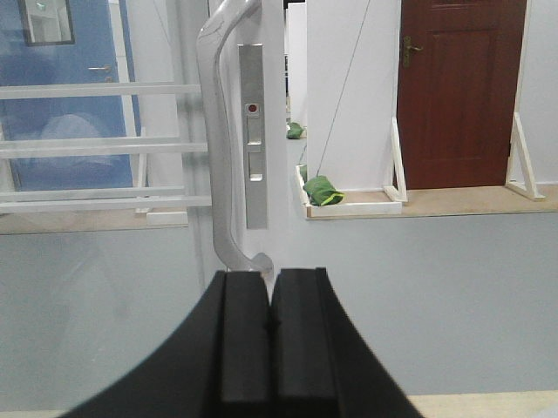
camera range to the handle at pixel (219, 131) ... 43 cm
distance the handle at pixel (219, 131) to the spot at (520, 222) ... 268 cm
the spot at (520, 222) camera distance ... 260 cm
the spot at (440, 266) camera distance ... 211 cm
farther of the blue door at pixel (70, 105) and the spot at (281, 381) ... The blue door at pixel (70, 105)
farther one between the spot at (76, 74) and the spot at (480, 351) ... The spot at (480, 351)
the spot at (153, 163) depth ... 52 cm
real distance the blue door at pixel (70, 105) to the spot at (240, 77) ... 21 cm
